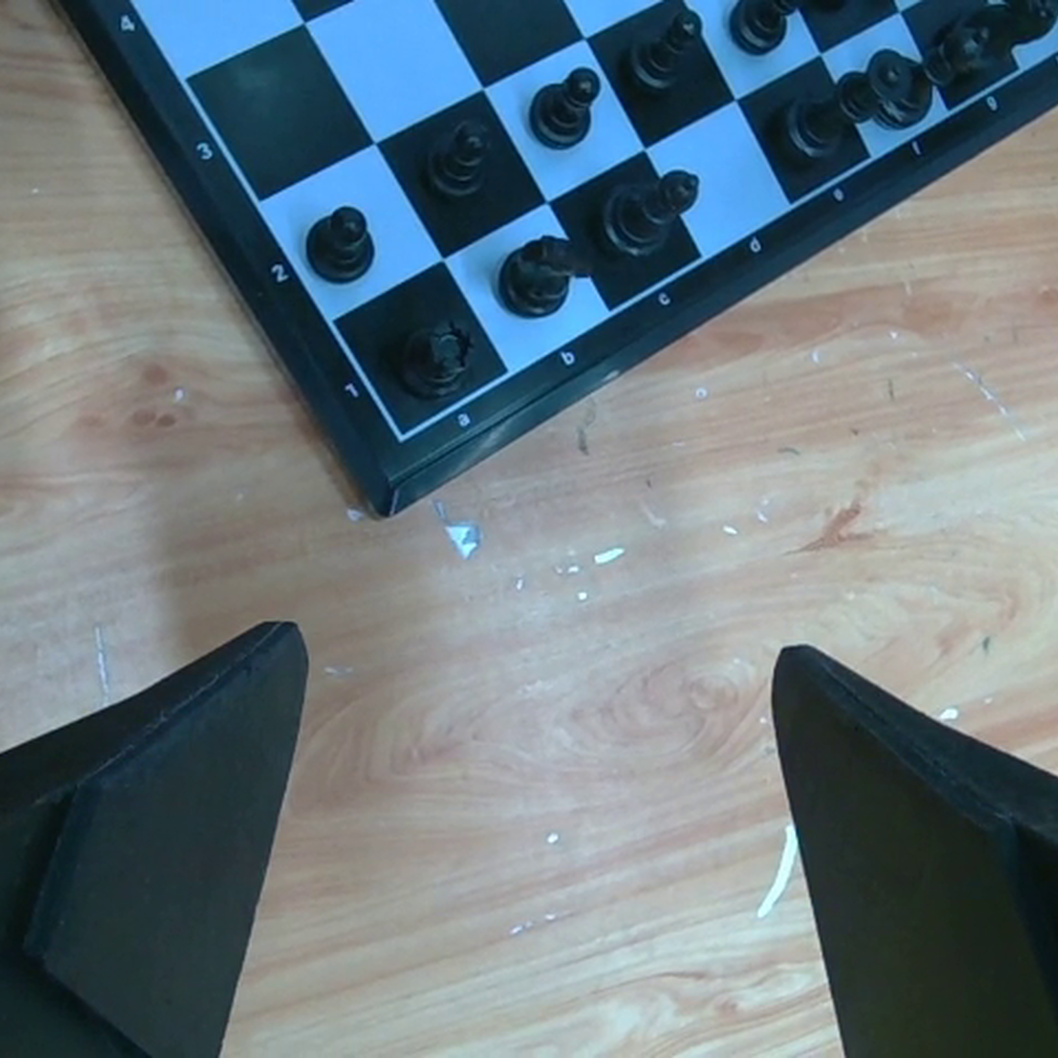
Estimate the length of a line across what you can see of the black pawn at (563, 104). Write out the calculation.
Actual span ≈ 2.0 cm
Endpoints: (551, 147), (574, 71)
Span in pixels = √((574 - 551)² + (147 - 71)²) = 79 px
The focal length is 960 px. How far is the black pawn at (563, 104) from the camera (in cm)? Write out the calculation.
Depth = focal length · actual span / span in pixels = 960 · 2.0 / 79 = 24.3 cm
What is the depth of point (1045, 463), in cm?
31.0
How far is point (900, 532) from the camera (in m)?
0.29
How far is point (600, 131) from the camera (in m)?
0.24
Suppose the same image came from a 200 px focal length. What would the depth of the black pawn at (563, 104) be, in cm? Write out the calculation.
Depth = focal length · actual span / span in pixels = 200 · 2.0 / 79 = 5.1 cm
